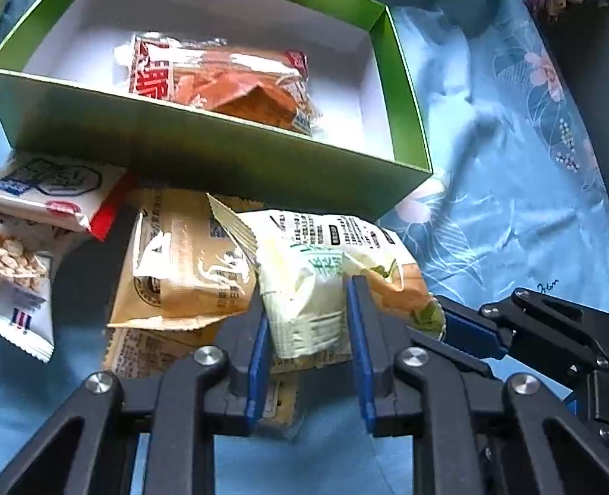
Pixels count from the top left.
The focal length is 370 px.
the spot at pixel (315, 395) depth	198 mm
depth of the spot at pixel (434, 217)	281 mm
the spot at pixel (84, 269) observed depth	175 mm
the spot at pixel (183, 390) distance from viewpoint	71 mm
depth offset the spot at pixel (565, 281) relative to the spot at pixel (50, 387)	217 mm
